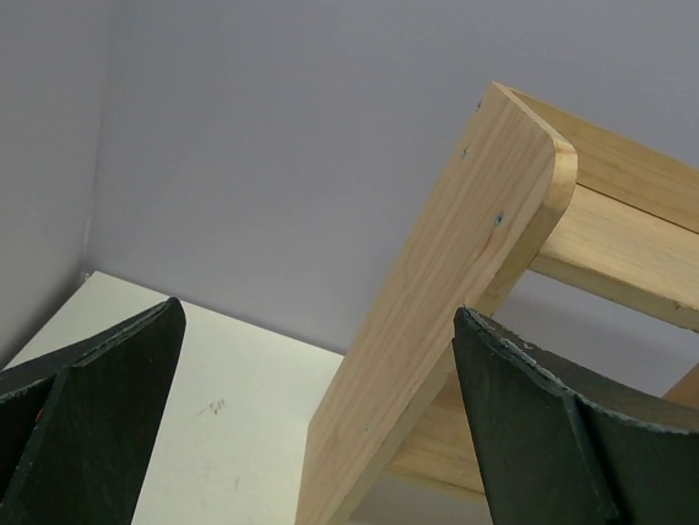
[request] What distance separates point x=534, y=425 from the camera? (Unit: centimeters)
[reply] 9.2 centimeters.
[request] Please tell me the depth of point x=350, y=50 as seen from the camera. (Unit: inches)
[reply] It's about 22.0 inches away.
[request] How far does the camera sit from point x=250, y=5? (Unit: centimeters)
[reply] Its depth is about 53.9 centimeters.
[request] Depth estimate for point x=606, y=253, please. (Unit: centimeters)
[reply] The camera is 31.1 centimeters from point x=606, y=253.
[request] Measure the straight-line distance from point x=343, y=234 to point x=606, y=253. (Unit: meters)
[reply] Around 0.414 meters.
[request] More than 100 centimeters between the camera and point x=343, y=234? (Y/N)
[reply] N
